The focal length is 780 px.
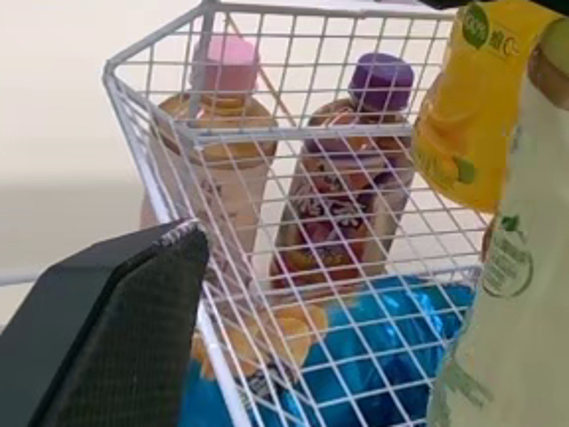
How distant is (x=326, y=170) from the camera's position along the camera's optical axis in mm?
384

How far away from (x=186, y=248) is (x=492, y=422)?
98 millimetres

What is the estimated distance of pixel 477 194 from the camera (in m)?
0.27

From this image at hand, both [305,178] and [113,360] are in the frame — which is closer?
[113,360]

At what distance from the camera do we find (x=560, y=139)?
0.12 meters

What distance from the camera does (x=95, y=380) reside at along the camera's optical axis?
7.1cm

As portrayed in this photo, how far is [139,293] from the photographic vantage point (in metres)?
0.08

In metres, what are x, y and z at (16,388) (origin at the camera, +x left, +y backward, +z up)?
(0.021, -0.067, -0.014)

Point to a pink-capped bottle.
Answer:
(222, 139)

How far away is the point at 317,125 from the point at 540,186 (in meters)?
0.25

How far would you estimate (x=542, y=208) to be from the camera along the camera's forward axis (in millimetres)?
135

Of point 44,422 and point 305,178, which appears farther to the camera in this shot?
point 305,178

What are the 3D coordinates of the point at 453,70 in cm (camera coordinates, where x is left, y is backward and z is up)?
(-5.9, -26.7, 5.1)

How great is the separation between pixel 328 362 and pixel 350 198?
0.10 meters

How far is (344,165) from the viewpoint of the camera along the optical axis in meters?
0.38

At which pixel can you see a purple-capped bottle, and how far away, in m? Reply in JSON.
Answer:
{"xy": [356, 159], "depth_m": 0.381}

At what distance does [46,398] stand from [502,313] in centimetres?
10.8

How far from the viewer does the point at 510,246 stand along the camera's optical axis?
14.7 centimetres
